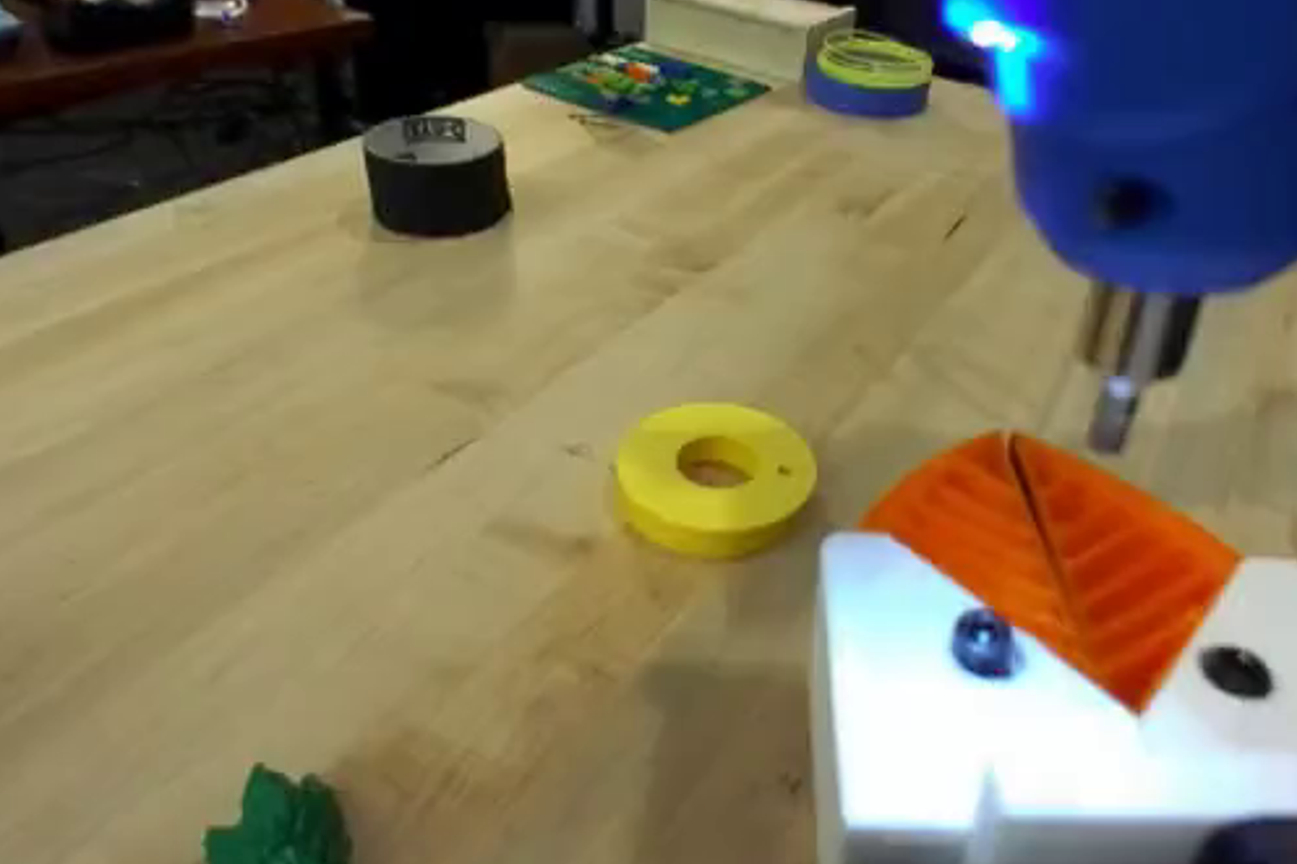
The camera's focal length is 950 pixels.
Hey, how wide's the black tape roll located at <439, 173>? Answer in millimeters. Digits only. 84
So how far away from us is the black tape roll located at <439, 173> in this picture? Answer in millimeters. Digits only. 575
